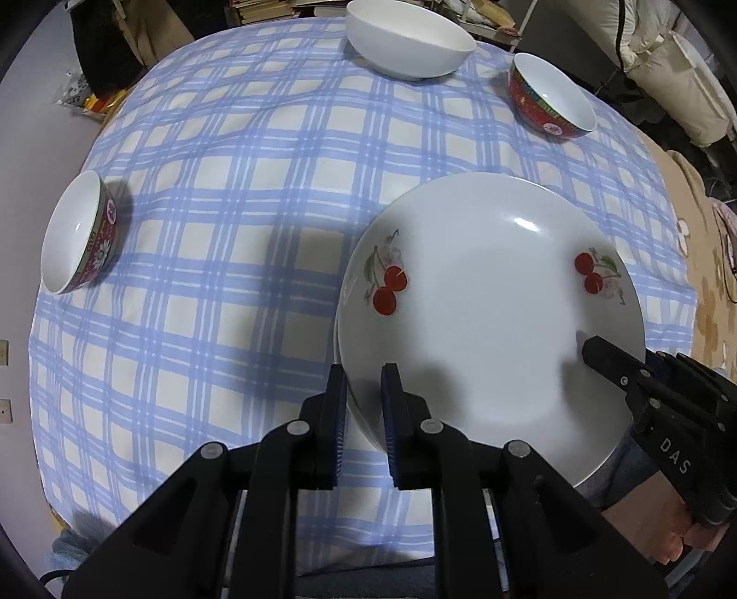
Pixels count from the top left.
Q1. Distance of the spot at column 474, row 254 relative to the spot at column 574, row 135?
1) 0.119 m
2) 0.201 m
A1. 2)

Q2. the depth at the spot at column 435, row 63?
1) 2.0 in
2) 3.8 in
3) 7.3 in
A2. 3)

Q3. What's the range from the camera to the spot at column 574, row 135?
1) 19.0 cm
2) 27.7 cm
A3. 1)

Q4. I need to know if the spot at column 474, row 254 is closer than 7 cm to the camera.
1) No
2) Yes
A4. 1)

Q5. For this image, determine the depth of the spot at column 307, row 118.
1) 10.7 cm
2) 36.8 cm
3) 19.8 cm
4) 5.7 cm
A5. 3)

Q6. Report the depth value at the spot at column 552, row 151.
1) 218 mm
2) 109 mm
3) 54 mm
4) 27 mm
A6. 1)

